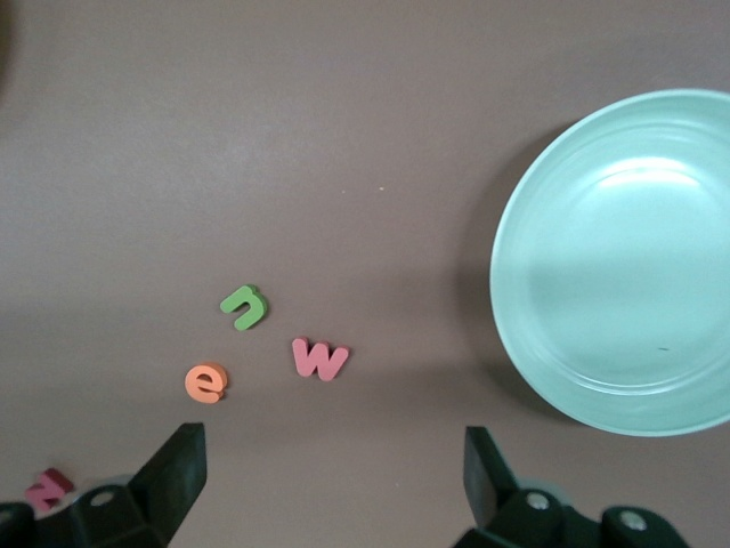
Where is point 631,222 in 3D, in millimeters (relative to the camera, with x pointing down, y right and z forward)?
(-33, 160, 266)

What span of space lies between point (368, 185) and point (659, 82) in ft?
0.598

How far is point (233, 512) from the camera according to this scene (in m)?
0.309

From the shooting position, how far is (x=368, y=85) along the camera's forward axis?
0.869 feet

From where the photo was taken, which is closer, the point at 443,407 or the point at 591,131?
the point at 591,131

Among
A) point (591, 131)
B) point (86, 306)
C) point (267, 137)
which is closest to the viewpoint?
point (591, 131)

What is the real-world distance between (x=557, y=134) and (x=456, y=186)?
67 mm

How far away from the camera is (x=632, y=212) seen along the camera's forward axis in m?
0.265

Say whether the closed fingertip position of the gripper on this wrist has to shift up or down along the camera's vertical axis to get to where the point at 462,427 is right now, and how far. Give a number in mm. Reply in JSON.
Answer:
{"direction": "down", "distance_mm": 41}

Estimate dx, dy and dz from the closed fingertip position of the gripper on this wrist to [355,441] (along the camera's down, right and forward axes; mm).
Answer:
(52, 2, 134)

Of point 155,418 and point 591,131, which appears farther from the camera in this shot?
point 155,418

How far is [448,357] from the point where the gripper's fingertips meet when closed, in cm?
13.9

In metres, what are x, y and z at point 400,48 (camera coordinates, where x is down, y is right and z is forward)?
(-0.135, 0.020, 0.261)

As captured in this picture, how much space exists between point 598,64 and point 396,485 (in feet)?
0.972

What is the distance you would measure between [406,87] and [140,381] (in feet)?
0.849

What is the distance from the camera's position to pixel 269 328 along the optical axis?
289 mm

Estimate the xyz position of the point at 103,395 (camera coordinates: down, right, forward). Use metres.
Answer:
(0.082, -0.182, 0.300)

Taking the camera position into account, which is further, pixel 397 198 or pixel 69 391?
pixel 69 391

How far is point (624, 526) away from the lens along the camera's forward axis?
0.308ft

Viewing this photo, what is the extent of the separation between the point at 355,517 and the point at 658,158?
0.303 m

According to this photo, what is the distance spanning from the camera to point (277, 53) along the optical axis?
264 mm

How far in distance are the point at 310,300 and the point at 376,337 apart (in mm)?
49

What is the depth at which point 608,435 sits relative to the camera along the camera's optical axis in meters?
0.291

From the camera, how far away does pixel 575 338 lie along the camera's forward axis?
0.277 meters

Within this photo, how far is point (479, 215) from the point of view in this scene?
27.3 cm

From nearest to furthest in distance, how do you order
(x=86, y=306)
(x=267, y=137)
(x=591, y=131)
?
(x=591, y=131) < (x=267, y=137) < (x=86, y=306)

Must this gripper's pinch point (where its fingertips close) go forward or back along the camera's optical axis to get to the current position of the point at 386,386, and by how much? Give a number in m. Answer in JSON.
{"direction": "forward", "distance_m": 0.128}
